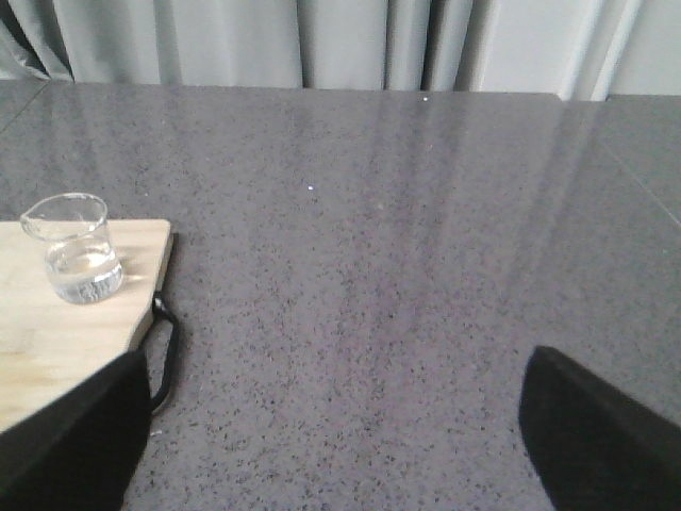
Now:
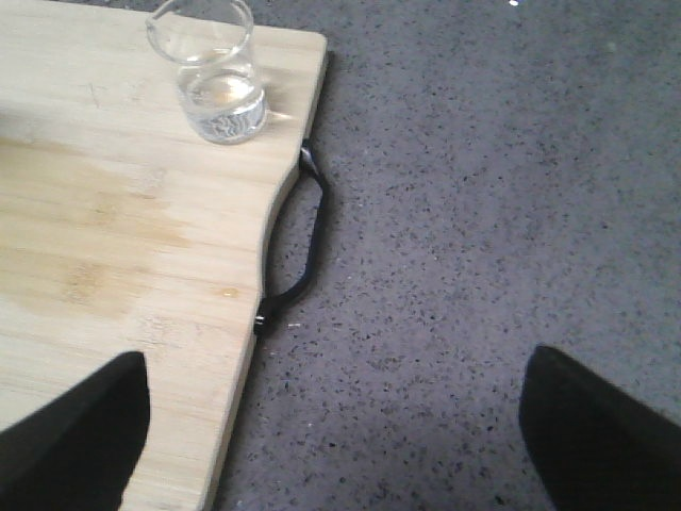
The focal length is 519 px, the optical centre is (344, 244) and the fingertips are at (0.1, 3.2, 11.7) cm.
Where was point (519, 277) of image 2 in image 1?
[335, 360]
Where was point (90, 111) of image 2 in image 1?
out of view
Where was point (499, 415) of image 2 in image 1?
[332, 461]
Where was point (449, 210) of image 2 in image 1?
[278, 324]
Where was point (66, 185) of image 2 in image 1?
out of view
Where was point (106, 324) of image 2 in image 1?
out of view
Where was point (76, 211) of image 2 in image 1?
out of view
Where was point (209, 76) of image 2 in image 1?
[73, 255]
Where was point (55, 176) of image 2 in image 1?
out of view
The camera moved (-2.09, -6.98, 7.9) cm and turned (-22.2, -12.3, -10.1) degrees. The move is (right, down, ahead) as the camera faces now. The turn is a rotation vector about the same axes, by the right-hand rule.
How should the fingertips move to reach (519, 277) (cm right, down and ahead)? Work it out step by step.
Same point in image 1: (335, 360)
Lens distortion: small
Without the rotation = (335, 360) rotated by (22.2, 12.3, 10.1) degrees = (446, 163)
Disparity in y = 163 - 277 = -114 px
Pixels from centre = 163 - 244 = -81 px
Depth = (focal length * move down - pixels from centre * move ahead) / disparity = (519 * (-6.98) - (-81) * 7.9) / (-114) = (-3622.62 - (-639.9)) / (-114) = -2982.72 / (-114) = 26.2 cm
Right of the camera = (x - centre x) * depth / focal length = (519 - 344) * 26.2 / 519 = 8.8 cm
Down from the camera = (y - centre y) * depth / focal length = (277 - 244) * 26.2 / 519 = 1.7 cm
Offset = (right, down, depth) - fingertips = (8.8, 1.7, 26.2) - (0.1, 3.2, 11.7) = (8.7, -1.5, 14.5) cm
Is that point where the fingertips would close? no
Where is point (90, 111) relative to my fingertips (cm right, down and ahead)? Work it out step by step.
Same point in image 1: out of view, so can't triangulate
Depth ≈ 29.5 cm
Right of the camera = (x - centre x) * depth / focal length = (90 - 344) * 29.5 / 519 = -14.4 cm
Down from the camera = (y - centre y) * depth / focal length = (111 - 244) * 29.5 / 519 = -7.6 cm
Offset = (right, down, depth) - fingertips = (-14.4, -7.6, 29.5) - (0.1, 3.2, 11.7) = (-14.5, -10.8, 17.8) cm
Is that point where the fingertips would close? no
